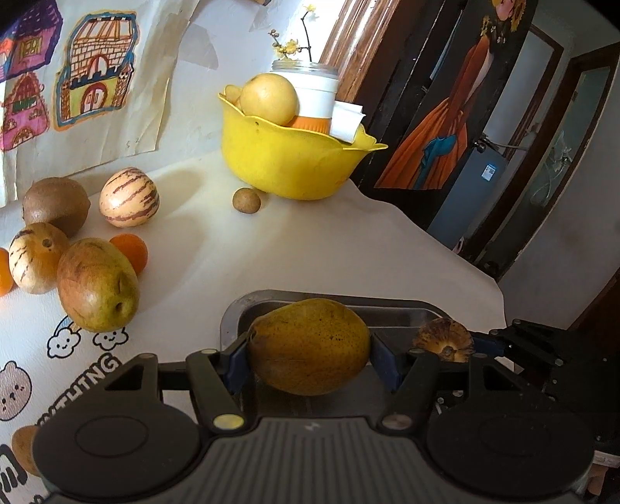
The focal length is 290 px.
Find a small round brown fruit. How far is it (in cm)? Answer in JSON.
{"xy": [246, 200], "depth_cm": 28.0}
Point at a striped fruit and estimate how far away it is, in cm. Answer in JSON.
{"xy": [130, 198], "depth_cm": 18.8}
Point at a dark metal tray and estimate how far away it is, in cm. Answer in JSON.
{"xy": [364, 396], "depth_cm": 17.6}
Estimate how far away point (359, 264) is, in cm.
29.5
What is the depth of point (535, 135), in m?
1.513
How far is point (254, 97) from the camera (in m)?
0.225
